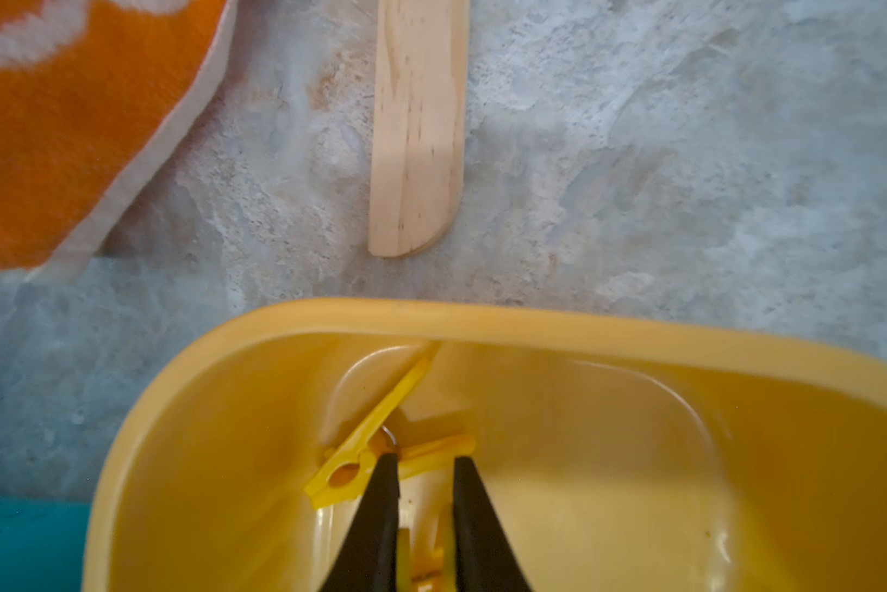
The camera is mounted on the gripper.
**Question:** Gripper pointing at the loose clothespin at x=369, y=436 with under 1.3 centimeters of offset from its axis?
**Answer:** no

**Question:** How much reach is still needed along the approach axis to get level with the loose clothespin at x=369, y=436?
**Answer:** 1.9 centimeters

